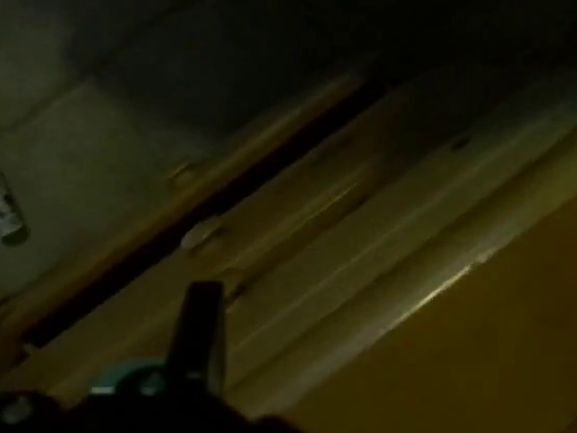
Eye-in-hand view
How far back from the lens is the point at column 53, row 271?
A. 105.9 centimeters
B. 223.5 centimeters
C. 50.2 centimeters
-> A
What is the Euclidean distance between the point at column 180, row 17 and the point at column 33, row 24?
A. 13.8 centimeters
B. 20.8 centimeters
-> B
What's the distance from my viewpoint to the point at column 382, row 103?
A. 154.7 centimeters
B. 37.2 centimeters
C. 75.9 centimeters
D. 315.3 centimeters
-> C
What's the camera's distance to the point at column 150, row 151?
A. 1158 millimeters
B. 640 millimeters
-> A
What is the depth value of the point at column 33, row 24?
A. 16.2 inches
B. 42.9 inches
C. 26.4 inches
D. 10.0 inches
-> B
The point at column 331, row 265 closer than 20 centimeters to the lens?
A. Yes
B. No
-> B
